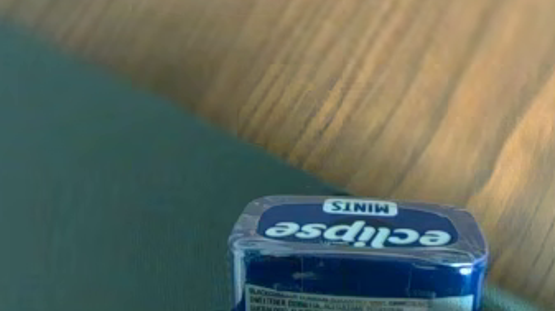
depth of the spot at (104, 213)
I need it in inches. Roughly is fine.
It's 8 inches away.

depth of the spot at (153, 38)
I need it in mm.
Estimated at 212 millimeters.

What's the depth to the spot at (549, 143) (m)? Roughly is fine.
Approximately 0.19 meters.

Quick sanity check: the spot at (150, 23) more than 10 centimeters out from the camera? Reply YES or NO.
YES

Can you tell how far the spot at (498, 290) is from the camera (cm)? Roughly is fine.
Approximately 19 centimeters.

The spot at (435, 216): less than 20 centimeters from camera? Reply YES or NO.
YES

